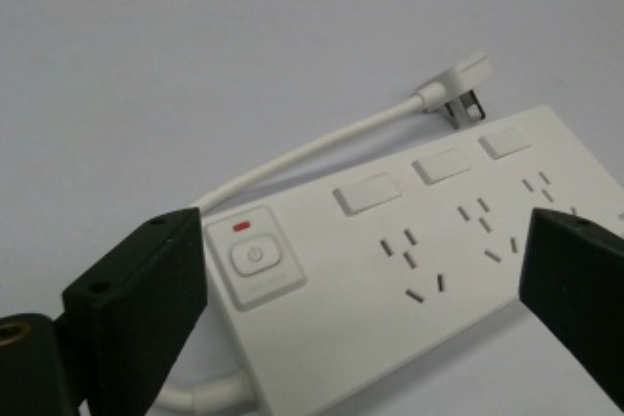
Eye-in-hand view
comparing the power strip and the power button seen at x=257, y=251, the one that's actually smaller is the power button.
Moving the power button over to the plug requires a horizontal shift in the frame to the right.
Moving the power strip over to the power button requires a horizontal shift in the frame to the left.
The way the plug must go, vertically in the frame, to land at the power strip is down.
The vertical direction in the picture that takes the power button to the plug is up.
